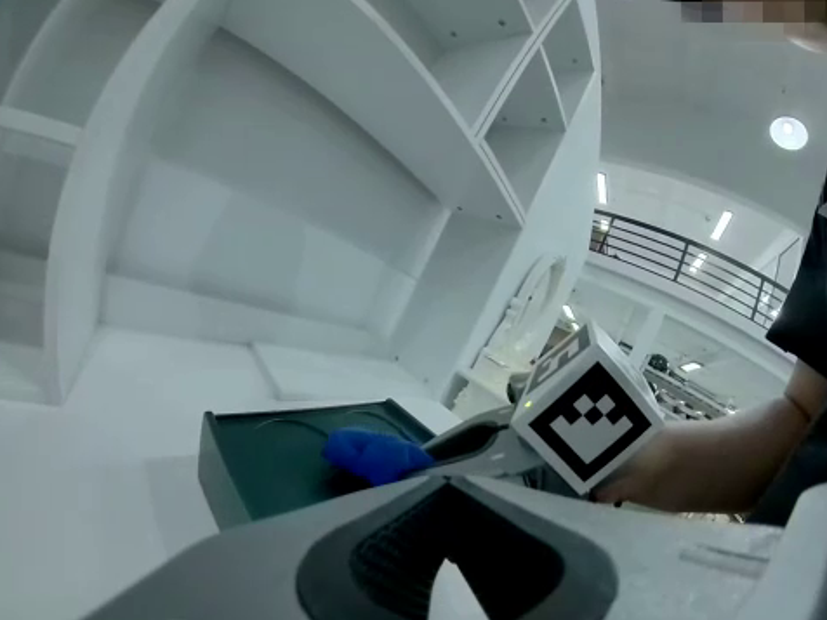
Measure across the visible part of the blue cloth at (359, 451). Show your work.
Physical span ≈ 7.4 cm
Endpoints: (326, 440), (412, 470)
Span in the image = sqrt((412 - 326)^2 + (470 - 440)^2) = 91 px
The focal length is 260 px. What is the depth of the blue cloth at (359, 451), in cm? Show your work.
Distance from the camera = focal length * physical span / span in the image = 260 * 7.4 / 91 = 21.1 cm
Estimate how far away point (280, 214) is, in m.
0.43
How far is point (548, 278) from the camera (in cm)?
164.2
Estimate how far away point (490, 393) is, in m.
1.20
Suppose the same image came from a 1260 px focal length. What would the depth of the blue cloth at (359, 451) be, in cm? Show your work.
Distance from the camera = focal length * physical span / span in the image = 1260 * 7.4 / 91 = 102.5 cm
